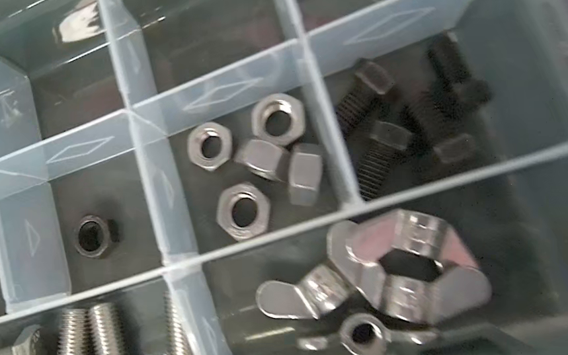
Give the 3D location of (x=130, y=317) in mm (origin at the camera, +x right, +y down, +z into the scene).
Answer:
(-80, 68, 216)

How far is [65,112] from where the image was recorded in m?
0.232

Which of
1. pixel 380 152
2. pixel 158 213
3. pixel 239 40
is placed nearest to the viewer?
pixel 158 213

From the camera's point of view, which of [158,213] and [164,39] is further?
[164,39]

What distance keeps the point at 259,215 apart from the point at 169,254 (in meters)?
0.055

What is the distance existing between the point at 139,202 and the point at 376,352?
0.129 m

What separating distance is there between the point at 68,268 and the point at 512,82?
21.7cm

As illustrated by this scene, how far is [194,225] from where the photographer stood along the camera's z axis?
8.67 inches

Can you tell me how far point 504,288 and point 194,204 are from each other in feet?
0.455

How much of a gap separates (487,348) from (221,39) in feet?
0.562

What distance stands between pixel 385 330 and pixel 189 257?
86 millimetres

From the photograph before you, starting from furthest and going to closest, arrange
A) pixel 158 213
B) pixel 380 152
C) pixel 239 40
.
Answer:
1. pixel 239 40
2. pixel 380 152
3. pixel 158 213

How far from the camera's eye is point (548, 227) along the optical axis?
20.8cm

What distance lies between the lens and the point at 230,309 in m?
0.215

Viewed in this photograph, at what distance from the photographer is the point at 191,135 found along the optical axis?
21.7 centimetres

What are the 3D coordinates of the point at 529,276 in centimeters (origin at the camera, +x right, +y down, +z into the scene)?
(9.7, 3.9, 21.4)

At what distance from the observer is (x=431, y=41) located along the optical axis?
0.226m

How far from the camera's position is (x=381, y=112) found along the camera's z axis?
211 millimetres

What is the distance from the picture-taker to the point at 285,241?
0.218 metres

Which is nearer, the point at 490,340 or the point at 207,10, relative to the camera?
the point at 490,340

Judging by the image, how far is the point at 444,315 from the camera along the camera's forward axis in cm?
19.7

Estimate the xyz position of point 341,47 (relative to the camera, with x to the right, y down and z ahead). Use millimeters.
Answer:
(21, -50, 195)

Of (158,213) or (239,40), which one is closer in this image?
(158,213)
